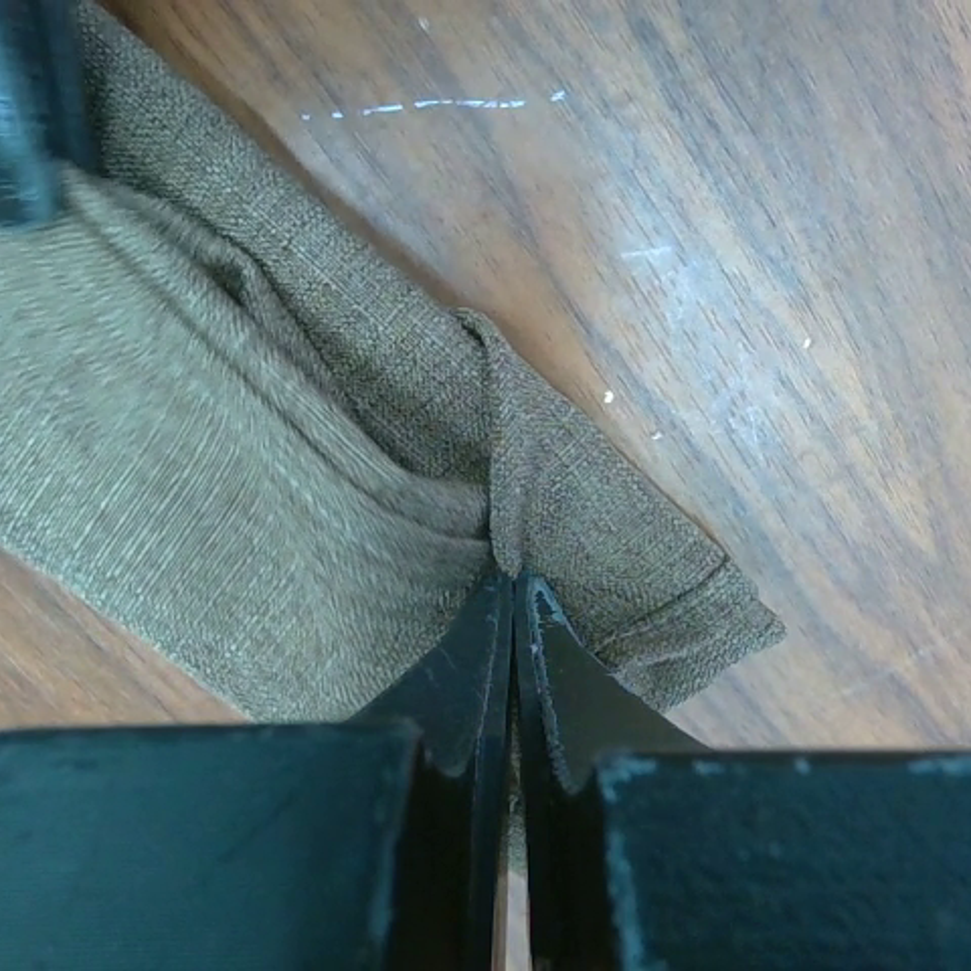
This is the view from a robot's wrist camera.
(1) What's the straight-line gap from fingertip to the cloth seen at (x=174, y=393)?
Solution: 2.7 inches from the fingertips.
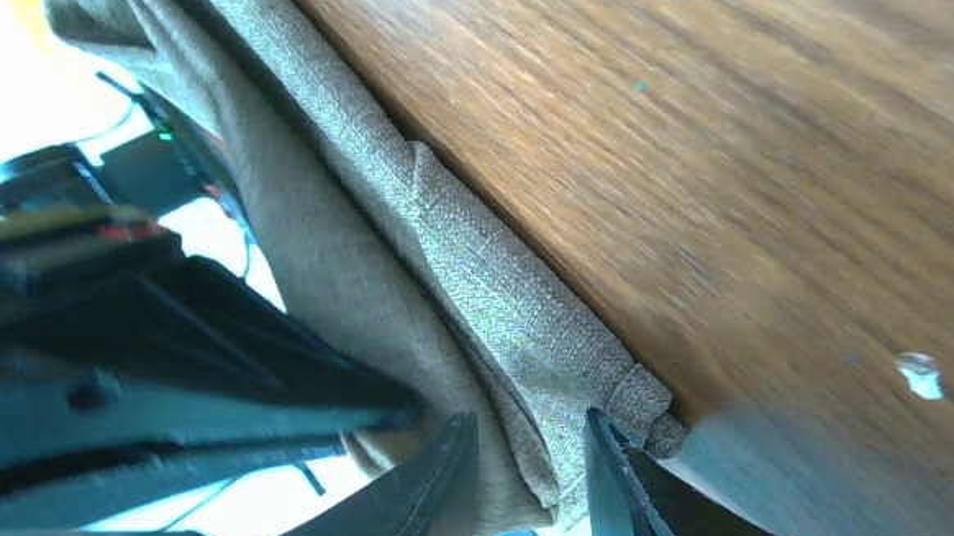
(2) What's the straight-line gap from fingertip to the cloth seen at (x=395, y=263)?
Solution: 2.5 inches from the fingertips.
